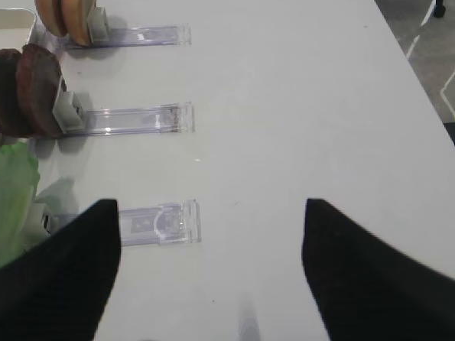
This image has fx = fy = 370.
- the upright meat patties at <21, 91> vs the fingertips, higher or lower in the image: higher
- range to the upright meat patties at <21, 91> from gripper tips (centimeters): 27.4
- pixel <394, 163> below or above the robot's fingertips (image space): above
